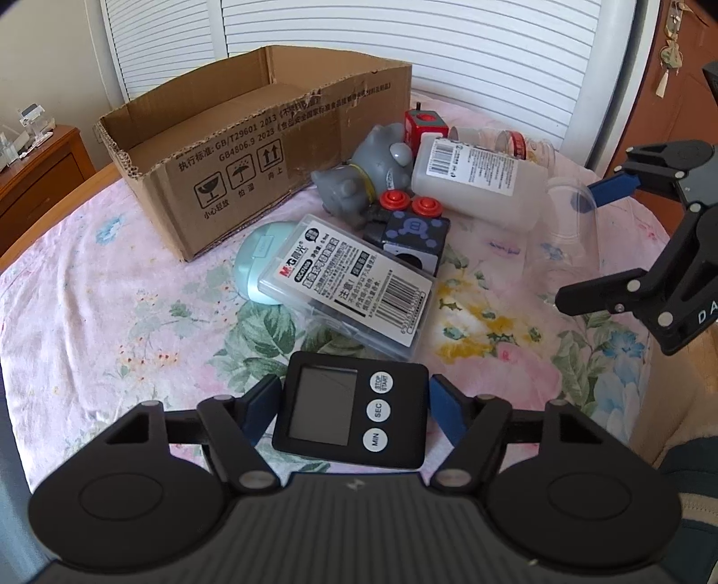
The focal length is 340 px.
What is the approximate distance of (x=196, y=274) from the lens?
20.5cm

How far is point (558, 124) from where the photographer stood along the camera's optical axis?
40.4 cm

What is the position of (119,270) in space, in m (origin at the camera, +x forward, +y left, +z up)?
(0.210, 0.180, 0.024)

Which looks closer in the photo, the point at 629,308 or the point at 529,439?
the point at 529,439

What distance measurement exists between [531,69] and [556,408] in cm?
51.9

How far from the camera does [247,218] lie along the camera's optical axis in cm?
22.7

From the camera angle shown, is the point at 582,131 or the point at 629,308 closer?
the point at 629,308

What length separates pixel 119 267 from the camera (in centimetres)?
21.1

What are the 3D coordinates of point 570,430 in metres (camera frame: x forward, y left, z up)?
(0.076, -0.062, -0.037)

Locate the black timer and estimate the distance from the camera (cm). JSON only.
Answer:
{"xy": [352, 415], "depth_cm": 13.7}

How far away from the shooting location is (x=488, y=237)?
22.4 centimetres

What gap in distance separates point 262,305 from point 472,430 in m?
0.144

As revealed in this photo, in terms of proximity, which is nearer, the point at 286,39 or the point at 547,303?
the point at 547,303

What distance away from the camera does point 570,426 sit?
7.6 centimetres

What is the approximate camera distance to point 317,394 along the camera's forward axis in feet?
0.468

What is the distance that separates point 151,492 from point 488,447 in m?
0.075

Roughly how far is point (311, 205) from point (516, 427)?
0.676 ft

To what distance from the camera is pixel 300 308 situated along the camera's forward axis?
0.543 feet

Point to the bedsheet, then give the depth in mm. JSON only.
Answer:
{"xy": [112, 323], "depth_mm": 182}
